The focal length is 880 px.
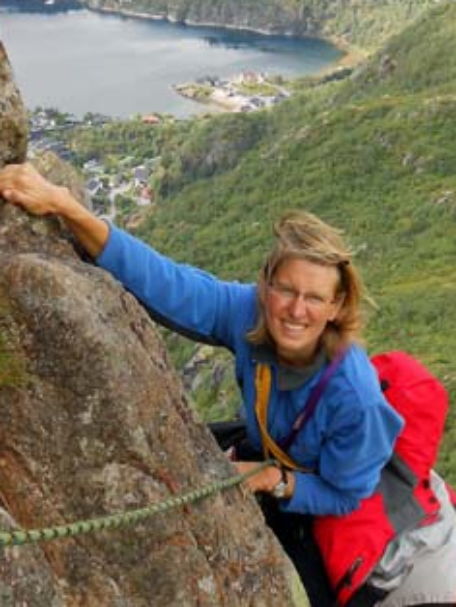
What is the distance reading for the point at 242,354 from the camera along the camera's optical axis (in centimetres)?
654

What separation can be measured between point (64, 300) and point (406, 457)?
266cm

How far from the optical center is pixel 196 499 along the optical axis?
19.7 ft

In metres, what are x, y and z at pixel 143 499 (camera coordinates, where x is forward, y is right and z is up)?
(5.76, -0.50, -1.20)

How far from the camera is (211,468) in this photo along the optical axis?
6436 millimetres

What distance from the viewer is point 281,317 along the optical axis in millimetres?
5936

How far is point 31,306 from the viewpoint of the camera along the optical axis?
19.1 feet

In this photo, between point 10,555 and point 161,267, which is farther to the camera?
point 161,267

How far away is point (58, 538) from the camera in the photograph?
17.8 ft

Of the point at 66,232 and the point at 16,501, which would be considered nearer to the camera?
the point at 16,501

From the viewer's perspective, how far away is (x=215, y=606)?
5835 millimetres

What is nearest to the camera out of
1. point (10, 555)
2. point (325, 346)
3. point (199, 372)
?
point (10, 555)

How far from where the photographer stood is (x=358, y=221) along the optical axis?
77.7 m

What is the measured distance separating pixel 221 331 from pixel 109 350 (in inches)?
45.5

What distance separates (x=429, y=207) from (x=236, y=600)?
69.5 meters

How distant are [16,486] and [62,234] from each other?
6.44ft

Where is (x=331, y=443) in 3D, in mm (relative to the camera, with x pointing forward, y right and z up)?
(6045, 703, -931)

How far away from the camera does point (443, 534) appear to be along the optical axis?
677cm

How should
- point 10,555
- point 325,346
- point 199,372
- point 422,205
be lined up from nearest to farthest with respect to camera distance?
point 10,555, point 325,346, point 199,372, point 422,205

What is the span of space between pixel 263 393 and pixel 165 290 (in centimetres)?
111

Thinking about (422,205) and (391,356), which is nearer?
(391,356)

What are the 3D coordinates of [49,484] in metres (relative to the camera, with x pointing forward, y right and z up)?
(5.66, -1.06, -1.07)

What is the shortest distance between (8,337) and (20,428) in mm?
559
